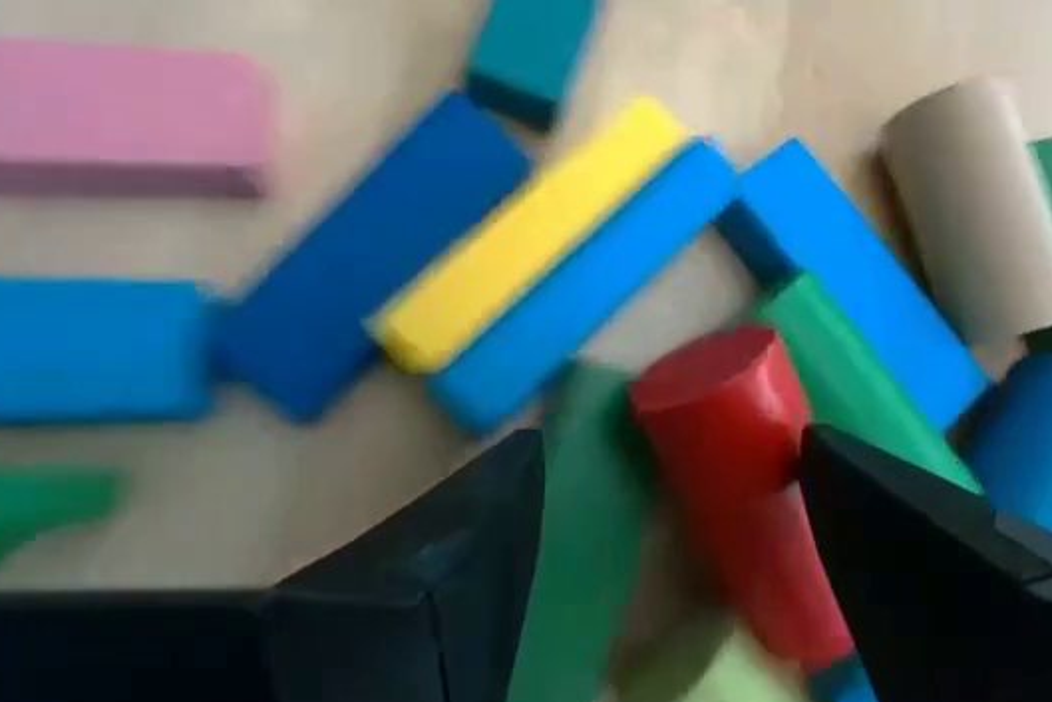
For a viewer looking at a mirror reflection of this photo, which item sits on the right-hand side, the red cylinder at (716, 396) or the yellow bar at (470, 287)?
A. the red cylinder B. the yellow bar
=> B
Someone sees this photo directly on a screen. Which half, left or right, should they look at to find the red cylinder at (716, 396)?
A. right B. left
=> A
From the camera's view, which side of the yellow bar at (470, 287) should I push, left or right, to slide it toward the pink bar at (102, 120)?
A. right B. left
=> A
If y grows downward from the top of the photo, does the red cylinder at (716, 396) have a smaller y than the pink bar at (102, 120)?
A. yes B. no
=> B
